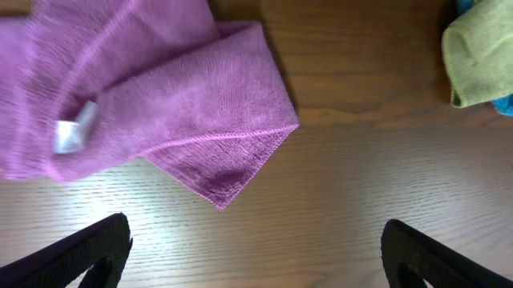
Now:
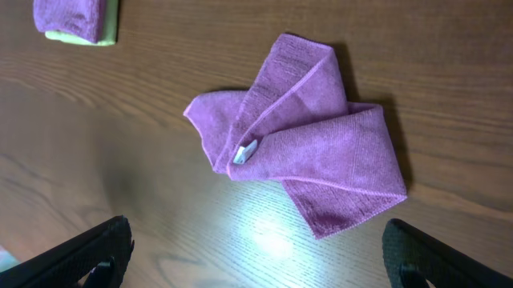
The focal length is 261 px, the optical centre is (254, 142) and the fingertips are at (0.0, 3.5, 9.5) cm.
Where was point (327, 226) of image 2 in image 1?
[227, 188]
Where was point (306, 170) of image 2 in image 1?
[183, 127]
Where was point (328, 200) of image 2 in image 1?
[215, 157]
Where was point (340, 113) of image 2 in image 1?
[211, 38]
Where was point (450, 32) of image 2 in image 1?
out of view
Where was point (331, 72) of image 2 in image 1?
out of view
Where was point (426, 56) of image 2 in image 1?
out of view
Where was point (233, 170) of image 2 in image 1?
[63, 165]
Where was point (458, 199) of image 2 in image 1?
[334, 113]
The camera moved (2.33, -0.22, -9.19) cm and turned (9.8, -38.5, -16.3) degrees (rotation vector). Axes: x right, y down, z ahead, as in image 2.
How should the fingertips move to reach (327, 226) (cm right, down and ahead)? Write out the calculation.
In image 1: (227, 188)
Lens distortion: small
Without the rotation = (227, 188) rotated by (-9.8, 38.5, 16.3) degrees = (398, 266)
Shift in x = 398 - 327 = 71 px
Pixels from centre = 398 - 254 = 144 px
Depth = (focal length * move right - pixels from centre * move ahead) / shift = (261 * 2.33 - 144 * (-9.19)) / 71 = (608.13 - (-1323.36)) / 71 = 1931.49 / 71 = 27.2 cm
Right of the camera = (x - centre x) * depth / focal length = (327 - 254) * 27.2 / 261 = 7.6 cm
Down from the camera = (y - centre y) * depth / focal length = (226 - 142) * 27.2 / 261 = 8.8 cm
Offset = (right, down, depth) - fingertips = (7.6, 8.8, 27.2) - (0.0, 3.5, 9.5) = (7.6, 5.3, 17.7) cm
Would the fingertips close on that exact spot? no
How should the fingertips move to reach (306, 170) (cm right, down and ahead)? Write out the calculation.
In image 1: (183, 127)
Lens distortion: small
Without the rotation = (183, 127) rotated by (-9.8, 38.5, 16.3) degrees = (365, 180)
Shift in x = 365 - 306 = 59 px
Pixels from centre = 365 - 254 = 111 px
Depth = (focal length * move right - pixels from centre * move ahead) / shift = (261 * 2.33 - 111 * (-9.19)) / 59 = (608.13 - (-1020.09)) / 59 = 1628.22 / 59 = 27.6 cm
Right of the camera = (x - centre x) * depth / focal length = (306 - 254) * 27.6 / 261 = 5.5 cm
Down from the camera = (y - centre y) * depth / focal length = (170 - 142) * 27.6 / 261 = 3.0 cm
Offset = (right, down, depth) - fingertips = (5.5, 3.0, 27.6) - (0.0, 3.5, 9.5) = (5.5, -0.5, 18.1) cm
Would the fingertips close on that exact spot? no
